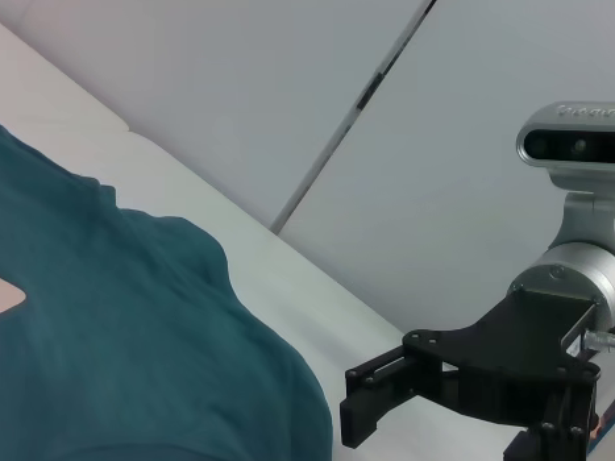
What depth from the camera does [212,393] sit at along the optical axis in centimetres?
45.6

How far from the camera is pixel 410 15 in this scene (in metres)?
0.81

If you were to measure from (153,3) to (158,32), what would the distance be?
31mm

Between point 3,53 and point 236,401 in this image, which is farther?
point 3,53

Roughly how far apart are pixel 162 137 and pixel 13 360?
1.777 feet

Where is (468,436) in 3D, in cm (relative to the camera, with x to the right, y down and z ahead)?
(13.4, 17.2, 66.4)

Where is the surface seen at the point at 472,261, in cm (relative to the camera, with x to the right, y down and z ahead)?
(16.8, 3.2, 81.6)

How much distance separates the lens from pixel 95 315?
0.46 metres

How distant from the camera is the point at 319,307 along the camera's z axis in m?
0.73

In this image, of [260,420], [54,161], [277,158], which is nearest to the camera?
[260,420]

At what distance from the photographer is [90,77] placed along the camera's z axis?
0.91 m

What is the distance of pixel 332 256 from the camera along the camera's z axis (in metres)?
0.85

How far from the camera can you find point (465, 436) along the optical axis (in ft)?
2.17

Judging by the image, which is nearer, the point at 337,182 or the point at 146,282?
the point at 146,282

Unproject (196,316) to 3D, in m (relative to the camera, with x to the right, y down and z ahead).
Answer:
(-0.073, 0.057, 0.530)

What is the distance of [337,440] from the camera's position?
51.5cm

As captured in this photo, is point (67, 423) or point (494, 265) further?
point (494, 265)

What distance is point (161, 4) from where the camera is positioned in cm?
88.1

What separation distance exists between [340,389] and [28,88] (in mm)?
427

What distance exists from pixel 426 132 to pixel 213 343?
39.4 centimetres

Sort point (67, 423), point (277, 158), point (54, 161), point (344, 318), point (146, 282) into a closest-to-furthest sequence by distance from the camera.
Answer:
1. point (67, 423)
2. point (146, 282)
3. point (54, 161)
4. point (344, 318)
5. point (277, 158)

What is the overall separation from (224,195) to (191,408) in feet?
1.54

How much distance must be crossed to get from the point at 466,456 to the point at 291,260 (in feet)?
0.92
